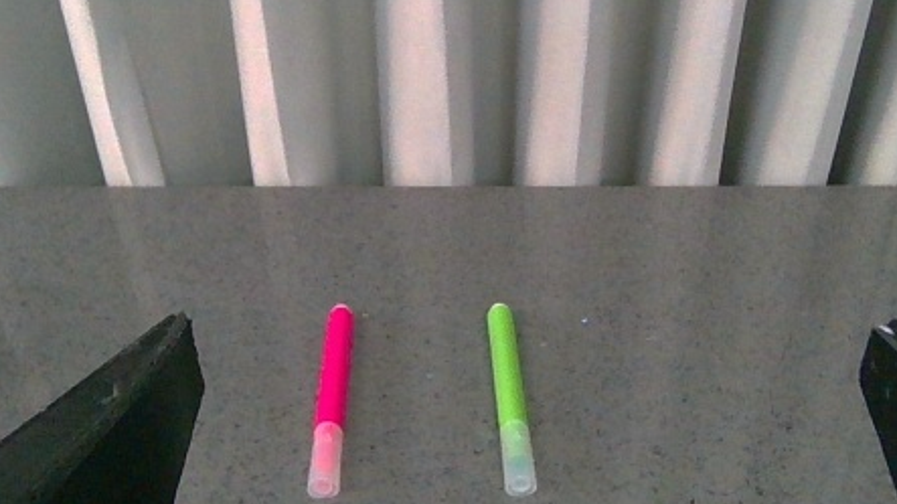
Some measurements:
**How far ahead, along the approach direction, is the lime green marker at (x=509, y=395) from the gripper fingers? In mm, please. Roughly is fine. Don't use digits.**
two hundred forty-six millimetres

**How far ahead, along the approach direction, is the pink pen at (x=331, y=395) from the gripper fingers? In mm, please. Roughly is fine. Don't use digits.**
two hundred forty-four millimetres

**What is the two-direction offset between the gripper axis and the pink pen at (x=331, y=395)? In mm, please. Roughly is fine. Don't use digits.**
seventy-six millimetres left; two hundred sixty-five millimetres down

